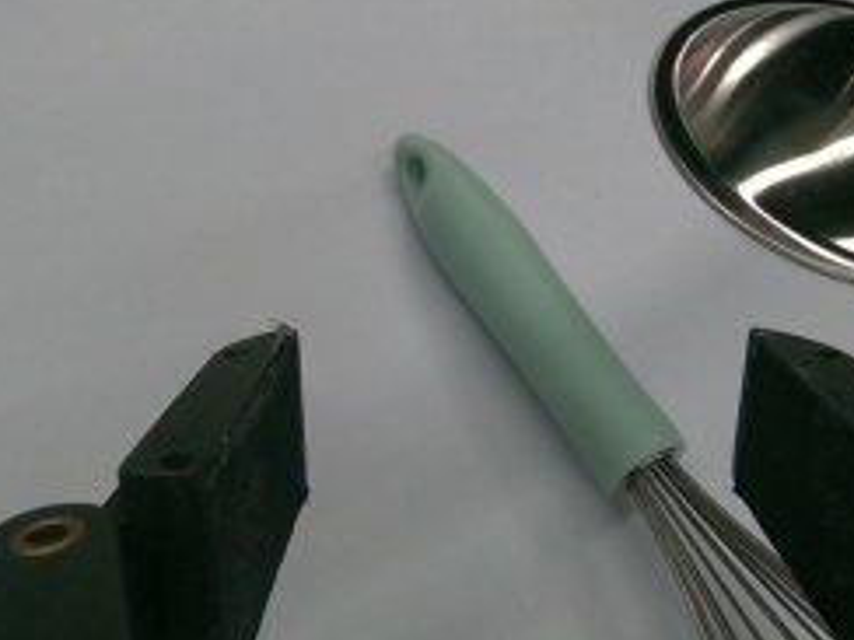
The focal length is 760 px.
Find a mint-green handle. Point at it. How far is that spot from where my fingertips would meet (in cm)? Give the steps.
Where the fingertips would meet: at (506, 390), depth ≈ 11.4 cm
Mint-green handle: at (614, 421), depth ≈ 17.6 cm
Ahead = object depth - fingertip depth = 17.6 - 11.4 = 6.2 cm
Right of the fingertips ≈ 3.0 cm
Down from the fingertips ≈ 1.1 cm
Total distance = √(ahead² + right² + down²) = √(6.2² + 3.0² + 1.1²) = 7.0 cm
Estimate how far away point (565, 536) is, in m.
0.184
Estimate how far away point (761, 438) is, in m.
0.096
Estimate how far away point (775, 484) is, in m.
0.093
